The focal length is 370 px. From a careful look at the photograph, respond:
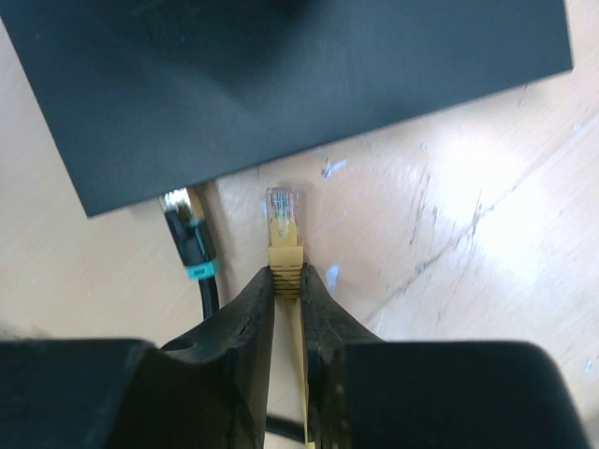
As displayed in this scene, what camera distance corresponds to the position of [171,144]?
0.391 ft

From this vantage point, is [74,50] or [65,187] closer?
[74,50]

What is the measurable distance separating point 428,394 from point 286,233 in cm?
10.7

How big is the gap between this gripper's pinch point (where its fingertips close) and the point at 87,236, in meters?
0.087

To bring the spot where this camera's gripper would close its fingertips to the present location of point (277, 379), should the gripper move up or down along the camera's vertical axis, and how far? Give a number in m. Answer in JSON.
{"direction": "down", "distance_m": 0.048}

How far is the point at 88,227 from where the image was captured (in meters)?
0.155

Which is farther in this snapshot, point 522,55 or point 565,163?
point 565,163

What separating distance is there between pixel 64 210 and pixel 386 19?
0.471 feet

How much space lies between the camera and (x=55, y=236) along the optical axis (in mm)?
158

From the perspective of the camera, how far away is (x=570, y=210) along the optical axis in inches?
5.21

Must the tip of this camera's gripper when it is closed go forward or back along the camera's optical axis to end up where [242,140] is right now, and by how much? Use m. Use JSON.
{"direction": "back", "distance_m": 0.032}

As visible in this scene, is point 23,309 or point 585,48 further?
point 23,309

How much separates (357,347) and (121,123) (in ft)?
0.380

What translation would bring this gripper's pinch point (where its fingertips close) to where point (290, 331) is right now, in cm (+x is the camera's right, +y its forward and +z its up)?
(0.1, 0.5, -2.4)

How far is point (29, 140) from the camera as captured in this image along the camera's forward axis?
0.487ft

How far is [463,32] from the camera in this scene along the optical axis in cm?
10.3

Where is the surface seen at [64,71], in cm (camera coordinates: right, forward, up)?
(-7.6, 11.7, 5.0)

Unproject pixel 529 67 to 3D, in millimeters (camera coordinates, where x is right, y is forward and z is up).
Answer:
(64, 103, 45)

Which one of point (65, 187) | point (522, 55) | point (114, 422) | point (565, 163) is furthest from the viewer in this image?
point (65, 187)

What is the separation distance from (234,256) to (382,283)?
0.198ft

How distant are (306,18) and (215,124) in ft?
0.136

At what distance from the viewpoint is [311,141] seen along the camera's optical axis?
0.376ft

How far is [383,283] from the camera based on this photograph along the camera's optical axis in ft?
0.482

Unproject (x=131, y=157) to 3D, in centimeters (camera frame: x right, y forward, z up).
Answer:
(-5.6, 12.2, 2.3)

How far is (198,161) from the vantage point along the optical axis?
120mm

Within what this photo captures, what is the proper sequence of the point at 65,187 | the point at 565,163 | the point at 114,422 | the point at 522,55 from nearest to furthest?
the point at 114,422 → the point at 522,55 → the point at 565,163 → the point at 65,187
